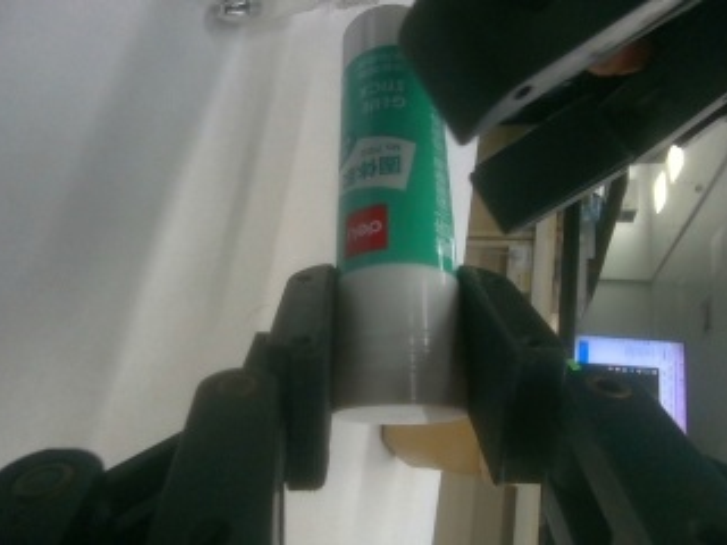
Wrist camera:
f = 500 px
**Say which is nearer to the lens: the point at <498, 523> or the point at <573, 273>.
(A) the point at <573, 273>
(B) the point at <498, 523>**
(A)

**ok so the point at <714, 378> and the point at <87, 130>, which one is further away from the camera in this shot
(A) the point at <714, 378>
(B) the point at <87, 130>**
(A)

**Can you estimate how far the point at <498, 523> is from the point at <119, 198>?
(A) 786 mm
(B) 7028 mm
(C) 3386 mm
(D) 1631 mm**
(D)

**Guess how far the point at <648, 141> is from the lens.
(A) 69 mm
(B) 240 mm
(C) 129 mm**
(C)

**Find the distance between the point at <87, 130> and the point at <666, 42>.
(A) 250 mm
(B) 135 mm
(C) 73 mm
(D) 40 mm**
(B)

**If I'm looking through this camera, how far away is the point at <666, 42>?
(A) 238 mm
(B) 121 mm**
(B)

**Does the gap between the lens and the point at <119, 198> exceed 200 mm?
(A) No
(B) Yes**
(A)

